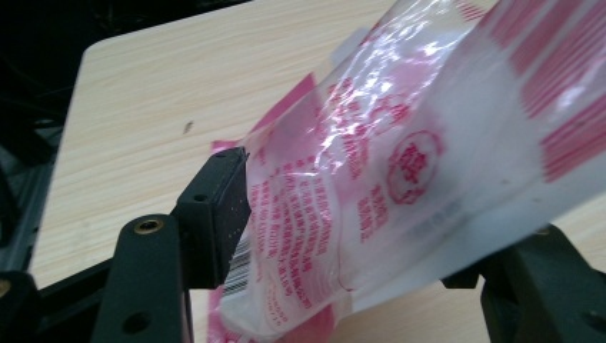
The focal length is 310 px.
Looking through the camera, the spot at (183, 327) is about 49 millimetres away.
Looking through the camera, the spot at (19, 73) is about 1050 millimetres away.
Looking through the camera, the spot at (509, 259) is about 63 millimetres away.
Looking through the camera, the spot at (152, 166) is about 239 millimetres away.
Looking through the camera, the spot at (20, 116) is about 1092 millimetres away.
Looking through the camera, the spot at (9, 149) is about 1093 millimetres away.
